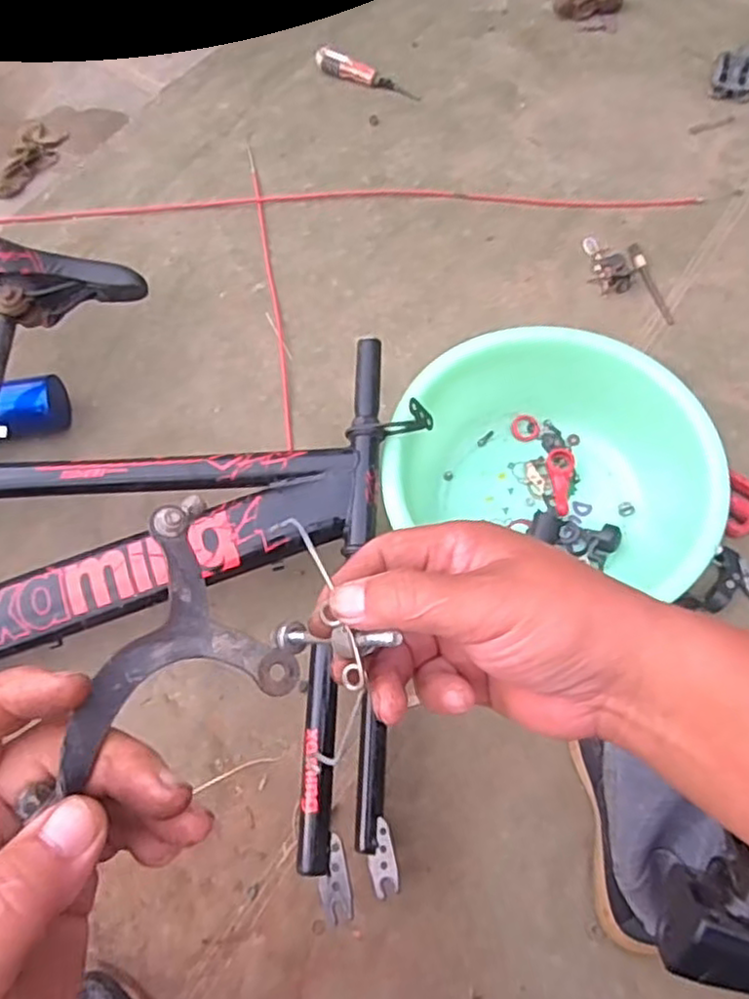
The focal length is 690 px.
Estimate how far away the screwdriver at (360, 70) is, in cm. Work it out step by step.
Edges: (315, 56), (419, 98)
Physical size across the line of sight ≈ 18.5 cm
Size in the image = √((419 - 315)² + (98 - 56)²) = 112 px
Depth = focal length · physical size / size in the image = 690 · 18.5 / 112 = 114.0 cm
